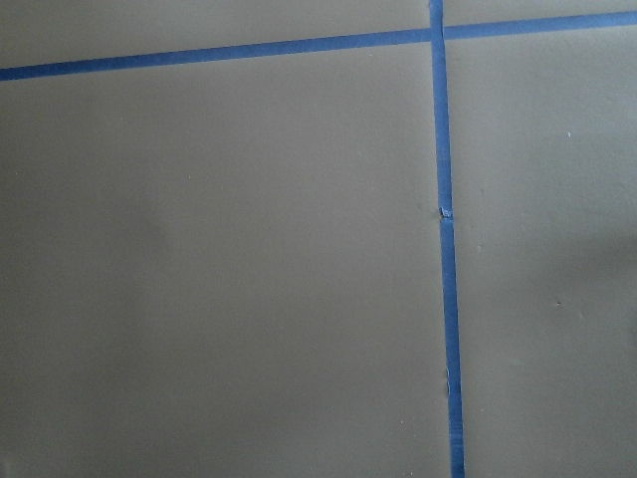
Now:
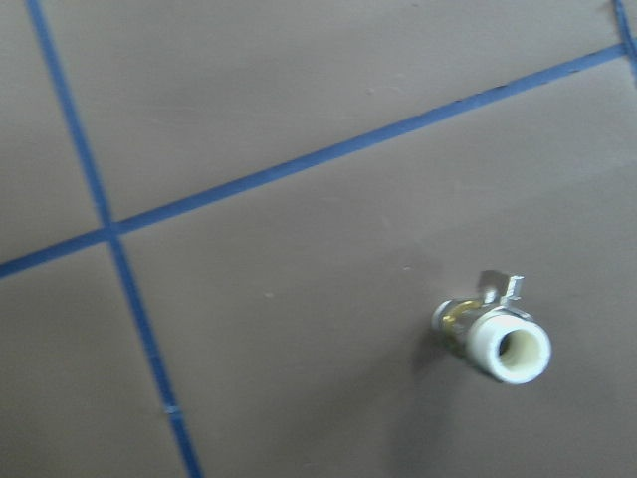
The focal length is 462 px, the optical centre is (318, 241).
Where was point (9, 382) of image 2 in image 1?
[308, 148]
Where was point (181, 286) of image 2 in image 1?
[489, 101]
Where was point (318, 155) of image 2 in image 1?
out of view
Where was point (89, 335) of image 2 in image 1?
[391, 124]
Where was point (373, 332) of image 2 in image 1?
out of view
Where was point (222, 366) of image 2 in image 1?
[505, 187]
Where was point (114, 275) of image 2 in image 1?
[430, 75]
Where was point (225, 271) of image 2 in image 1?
[535, 98]
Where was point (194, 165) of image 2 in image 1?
out of view
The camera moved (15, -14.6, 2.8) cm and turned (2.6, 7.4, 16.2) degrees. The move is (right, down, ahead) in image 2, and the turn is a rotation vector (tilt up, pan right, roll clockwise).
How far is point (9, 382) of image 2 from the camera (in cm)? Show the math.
Same point in image 1: (308, 148)
Lens distortion: small
Without the rotation = (308, 148) rotated by (-2.6, -7.4, -16.2) degrees = (226, 183)
Shift in x = 226 - 9 = 217 px
Pixels from centre = 226 - 318 = -92 px
Depth = (focal length · move right - pixels from centre · move ahead) / shift = (462 · 15 - (-92) · 2.8) / 217 = (6930 - (-257.6)) / 217 = 7187.6 / 217 = 33.1 cm
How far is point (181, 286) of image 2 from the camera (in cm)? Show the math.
Same point in image 1: (489, 101)
Lens distortion: small
Without the rotation = (489, 101) rotated by (-2.6, -7.4, -16.2) degrees = (383, 96)
Shift in x = 383 - 181 = 202 px
Pixels from centre = 383 - 318 = 65 px
Depth = (focal length · move right - pixels from centre · move ahead) / shift = (462 · 15 - 65 · 2.8) / 202 = (6930 - 182) / 202 = 6748 / 202 = 33.4 cm
